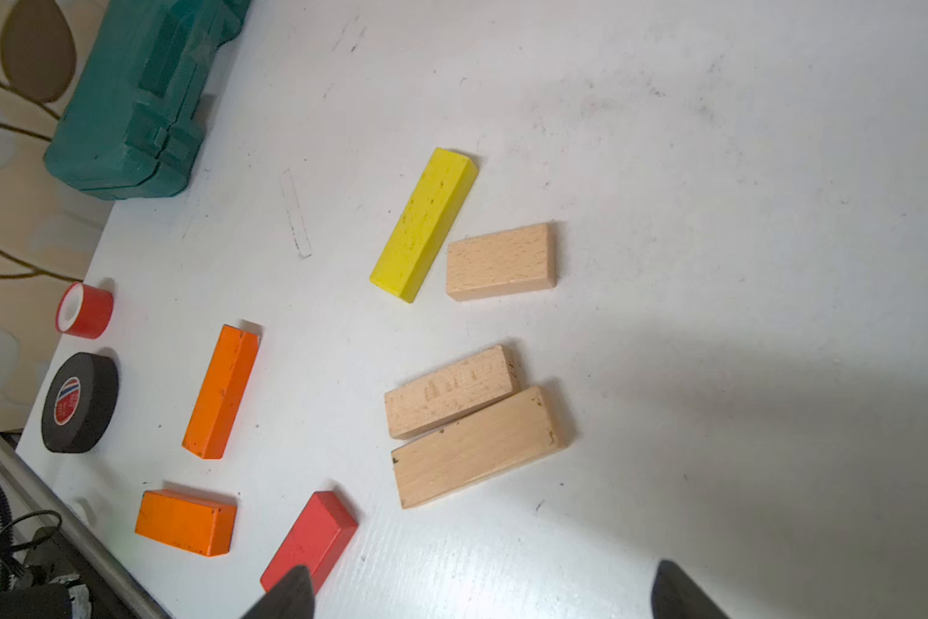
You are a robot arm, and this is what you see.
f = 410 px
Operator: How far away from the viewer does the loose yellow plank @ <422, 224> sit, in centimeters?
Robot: Roughly 25.0 centimeters
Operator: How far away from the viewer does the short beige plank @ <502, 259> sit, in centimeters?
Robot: Roughly 21.9 centimeters
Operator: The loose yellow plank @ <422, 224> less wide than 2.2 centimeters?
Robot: Nope
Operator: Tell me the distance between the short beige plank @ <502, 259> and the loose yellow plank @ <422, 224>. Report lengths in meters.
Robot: Roughly 0.062 meters
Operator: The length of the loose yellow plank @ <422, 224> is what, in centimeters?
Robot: Roughly 9.0 centimeters
